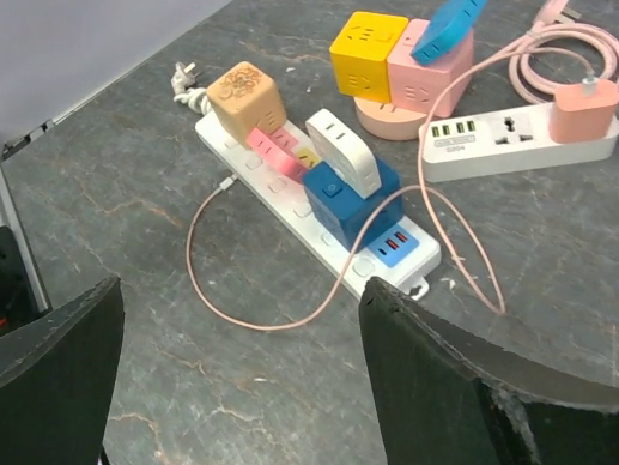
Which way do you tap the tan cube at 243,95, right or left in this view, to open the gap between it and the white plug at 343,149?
Left
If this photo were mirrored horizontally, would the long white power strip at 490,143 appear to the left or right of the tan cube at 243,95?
Left
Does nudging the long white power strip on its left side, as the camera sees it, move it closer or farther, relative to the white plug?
Farther
